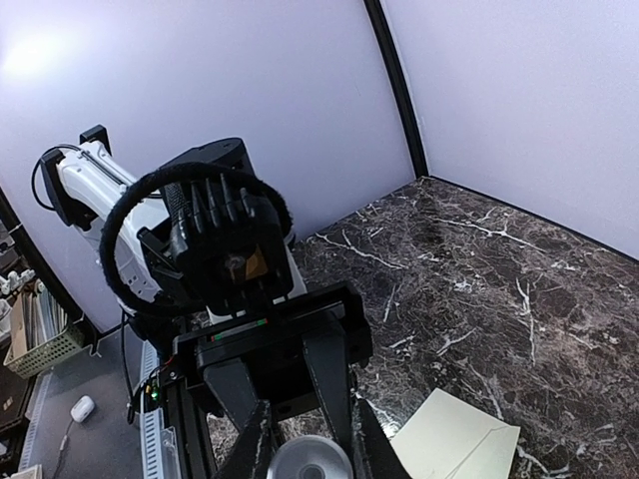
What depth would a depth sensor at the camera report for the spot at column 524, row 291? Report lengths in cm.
45.5 centimetres.
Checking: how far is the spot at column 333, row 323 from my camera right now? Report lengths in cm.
15.4 centimetres.
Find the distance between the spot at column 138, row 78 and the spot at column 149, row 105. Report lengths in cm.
6.6 centimetres.
